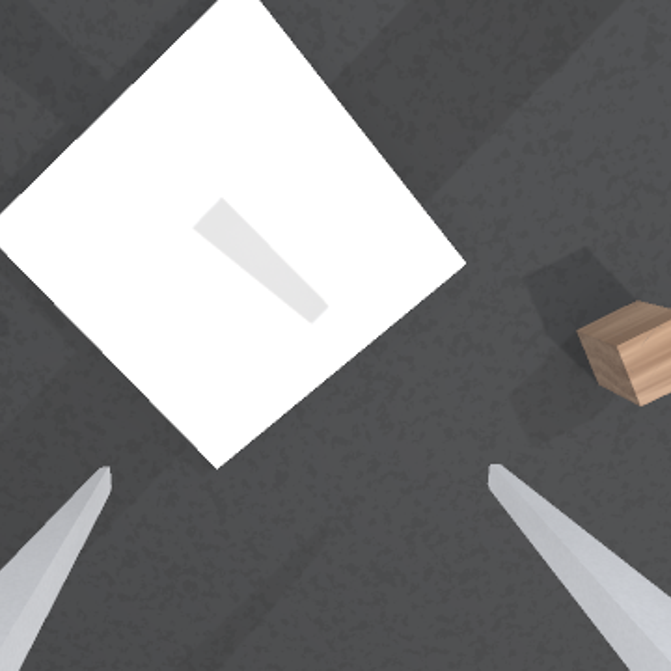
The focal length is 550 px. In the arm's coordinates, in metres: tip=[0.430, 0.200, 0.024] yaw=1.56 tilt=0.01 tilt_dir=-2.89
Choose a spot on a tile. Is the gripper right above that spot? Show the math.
Tile: pixel (226, 232)
Spot straight below the gripper: (293, 419)
Gap right in the picture ≈ -0.022 m
Gap up in the picture ≈ 0.064 m
Picture right, in the arm's axes = (cos(yaw), sin(yaw)) = (cos(1.56), sin(1.56)) = (0.011, 1.000)
Picture up, in the arm's axes = (-sin(yaw), cos(yaw)) = (-1.000, 0.011)
Move = gap right × picture right + gap up × picture up = -0.022 × (0.011, 1.000) + 0.064 × (-1.000, 0.011) = (-0.064, -0.021) m
Target = tip + move = (0.430, 0.200) + (-0.064, -0.021) = (0.366, 0.179) m
Length of the move = √((-0.064)² + (-0.021)²) = 0.067 m
Lined up (within 0.02 m)? 0.067 ≥ 0.02, so no
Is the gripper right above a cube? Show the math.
Cube: pixel (643, 351)
Spot straight below the gripper: (293, 419)
Gap right in the picture ≈ 0.101 m
Gap up in the picture ≈ 0.029 m
Picture right, in the arm's axes = (cos(yaw), sin(yaw)) = (cos(1.56), sin(1.56)) = (0.011, 1.000)
Picture up, in the arm's axes = (-sin(yaw), cos(yaw)) = (-1.000, 0.011)
Move = gap right × picture right + gap up × picture up = 0.101 × (0.011, 1.000) + 0.029 × (-1.000, 0.011) = (-0.028, 0.101) m
Target = tip + move = (0.430, 0.200) + (-0.028, 0.101) = (0.402, 0.301) m
Length of the move = √((-0.028)² + 0.101²) = 0.105 m
Lined up (within 0.02 m)? 0.105 ≥ 0.02, so no
